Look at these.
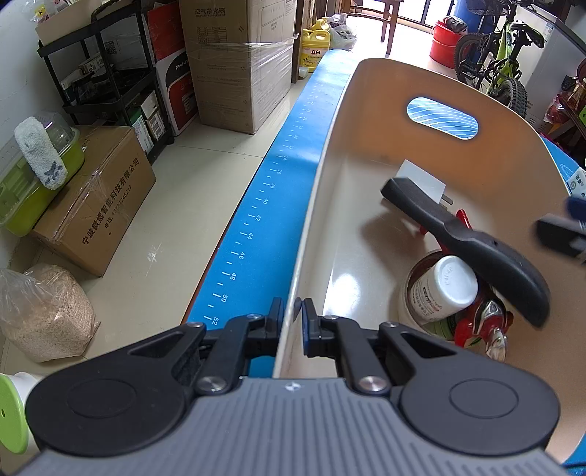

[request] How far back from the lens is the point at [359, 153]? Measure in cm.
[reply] Approx. 27.9 cm.
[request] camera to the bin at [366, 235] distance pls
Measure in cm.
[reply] Approx. 24.0 cm.
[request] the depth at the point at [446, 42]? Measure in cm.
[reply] Approx. 134.3 cm.
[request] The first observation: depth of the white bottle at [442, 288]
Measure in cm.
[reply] Approx. 15.3 cm.
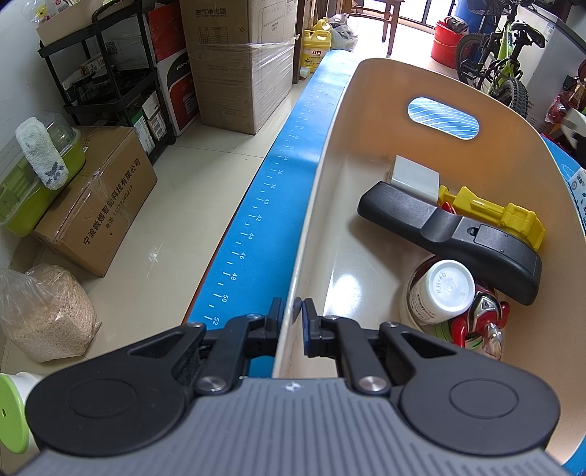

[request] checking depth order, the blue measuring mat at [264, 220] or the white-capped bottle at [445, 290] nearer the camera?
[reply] The white-capped bottle.
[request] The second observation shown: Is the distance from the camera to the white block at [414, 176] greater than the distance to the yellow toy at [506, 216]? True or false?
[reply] True.
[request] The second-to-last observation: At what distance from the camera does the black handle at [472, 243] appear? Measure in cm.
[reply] Approx. 15.2 cm.
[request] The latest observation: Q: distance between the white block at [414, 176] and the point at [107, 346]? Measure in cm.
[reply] Approx. 78.3 cm.
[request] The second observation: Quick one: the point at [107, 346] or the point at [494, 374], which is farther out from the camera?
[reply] The point at [107, 346].
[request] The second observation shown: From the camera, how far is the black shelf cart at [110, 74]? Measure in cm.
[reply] Approx. 50.3 cm.
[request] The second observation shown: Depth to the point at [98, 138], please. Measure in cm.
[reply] Approx. 62.4 cm.
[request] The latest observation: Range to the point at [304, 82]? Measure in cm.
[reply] Approx. 115.8 cm.
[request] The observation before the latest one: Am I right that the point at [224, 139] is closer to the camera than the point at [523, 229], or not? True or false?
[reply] False.
